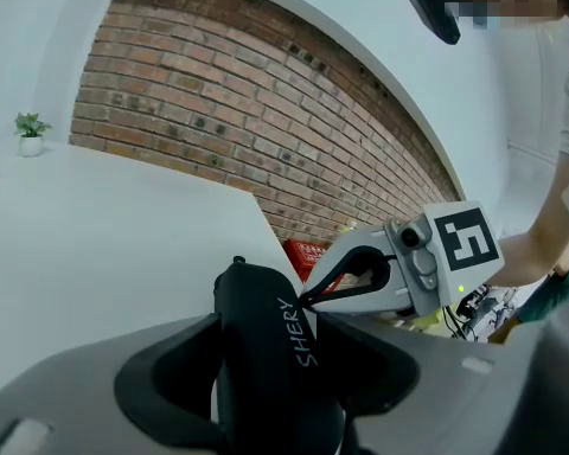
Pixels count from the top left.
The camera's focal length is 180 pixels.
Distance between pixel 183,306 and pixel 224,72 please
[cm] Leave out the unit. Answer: 71.6
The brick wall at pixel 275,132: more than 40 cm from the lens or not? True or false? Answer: True
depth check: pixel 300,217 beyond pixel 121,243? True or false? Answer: True
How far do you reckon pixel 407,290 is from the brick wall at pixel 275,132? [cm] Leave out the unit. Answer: 69.1
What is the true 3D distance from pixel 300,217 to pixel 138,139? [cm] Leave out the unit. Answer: 78.6
